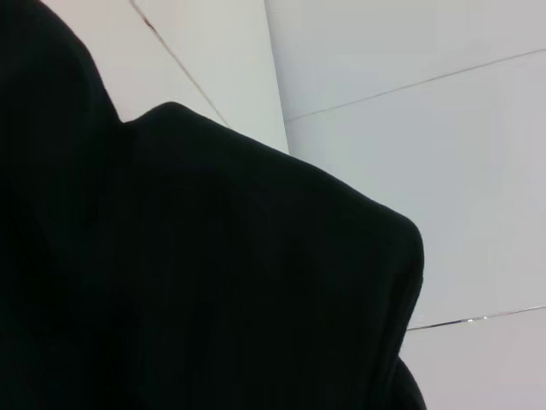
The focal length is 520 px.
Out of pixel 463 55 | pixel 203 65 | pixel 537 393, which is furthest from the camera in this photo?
pixel 463 55

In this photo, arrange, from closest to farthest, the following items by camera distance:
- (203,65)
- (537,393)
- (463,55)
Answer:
(203,65)
(537,393)
(463,55)

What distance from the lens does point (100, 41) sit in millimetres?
299

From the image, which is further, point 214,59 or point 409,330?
point 409,330

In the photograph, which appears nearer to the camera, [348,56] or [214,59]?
[214,59]

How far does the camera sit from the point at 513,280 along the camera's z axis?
2.291 ft

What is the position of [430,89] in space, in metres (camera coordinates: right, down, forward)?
(0.247, -0.180, 0.792)

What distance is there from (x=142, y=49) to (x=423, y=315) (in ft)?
1.77

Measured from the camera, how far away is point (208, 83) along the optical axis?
48.8 centimetres

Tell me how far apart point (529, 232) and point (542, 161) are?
10.2 cm

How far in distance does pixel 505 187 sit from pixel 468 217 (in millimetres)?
64

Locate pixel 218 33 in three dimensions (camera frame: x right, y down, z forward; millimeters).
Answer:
(-52, -190, 569)

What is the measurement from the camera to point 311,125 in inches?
33.11

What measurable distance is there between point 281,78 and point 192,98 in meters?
0.47

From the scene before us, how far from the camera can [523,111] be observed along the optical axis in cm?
74.4

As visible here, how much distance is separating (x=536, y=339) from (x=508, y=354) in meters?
0.04

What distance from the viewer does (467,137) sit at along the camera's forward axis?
2.491 feet

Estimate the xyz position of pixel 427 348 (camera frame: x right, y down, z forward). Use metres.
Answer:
(0.218, 0.192, 0.712)

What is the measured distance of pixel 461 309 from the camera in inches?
27.96

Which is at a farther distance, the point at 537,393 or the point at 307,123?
the point at 307,123

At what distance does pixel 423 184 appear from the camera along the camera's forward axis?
0.76 metres

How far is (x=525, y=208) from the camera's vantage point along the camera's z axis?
2.343ft

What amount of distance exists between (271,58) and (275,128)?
0.529ft
